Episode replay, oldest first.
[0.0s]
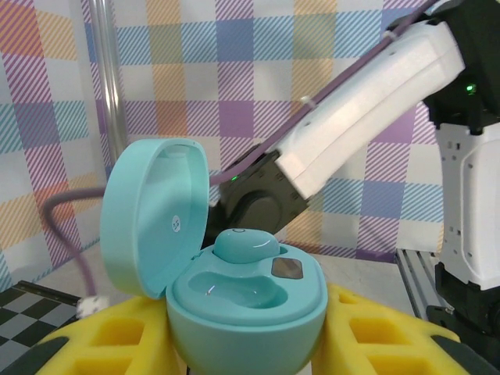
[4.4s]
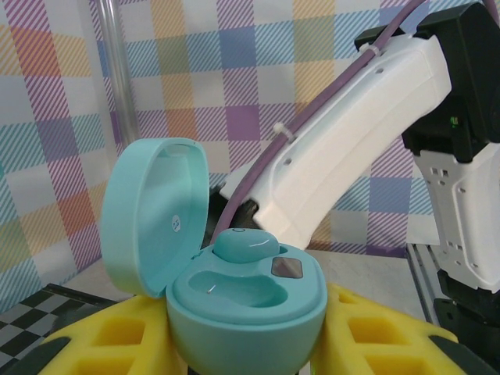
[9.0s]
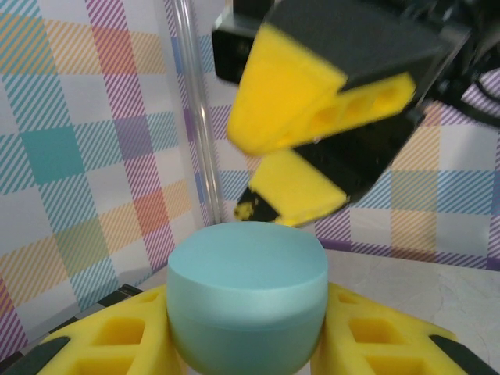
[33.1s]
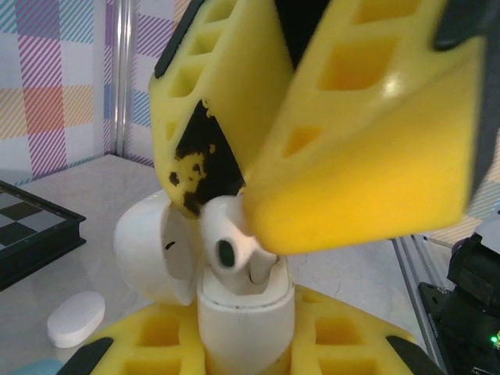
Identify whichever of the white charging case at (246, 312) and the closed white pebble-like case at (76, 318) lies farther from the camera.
closed white pebble-like case
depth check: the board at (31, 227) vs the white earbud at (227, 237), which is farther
board
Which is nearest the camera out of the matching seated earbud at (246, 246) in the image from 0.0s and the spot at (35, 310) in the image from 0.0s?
matching seated earbud at (246, 246) in the image from 0.0s
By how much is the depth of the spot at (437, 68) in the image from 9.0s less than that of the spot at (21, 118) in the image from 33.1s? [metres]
0.468
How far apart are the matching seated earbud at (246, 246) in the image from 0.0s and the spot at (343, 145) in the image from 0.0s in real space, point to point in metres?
0.204
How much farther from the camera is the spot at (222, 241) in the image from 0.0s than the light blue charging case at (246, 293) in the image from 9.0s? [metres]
0.029
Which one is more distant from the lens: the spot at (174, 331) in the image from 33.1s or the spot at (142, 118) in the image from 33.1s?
spot at (142, 118) in the image from 33.1s
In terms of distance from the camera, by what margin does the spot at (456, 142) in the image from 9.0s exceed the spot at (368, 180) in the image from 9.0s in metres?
0.395
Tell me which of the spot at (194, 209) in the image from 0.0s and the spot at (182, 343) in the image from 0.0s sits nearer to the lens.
spot at (182, 343) in the image from 0.0s
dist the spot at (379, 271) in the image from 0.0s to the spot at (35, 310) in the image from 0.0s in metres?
0.627
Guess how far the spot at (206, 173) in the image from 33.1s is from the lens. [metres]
0.069
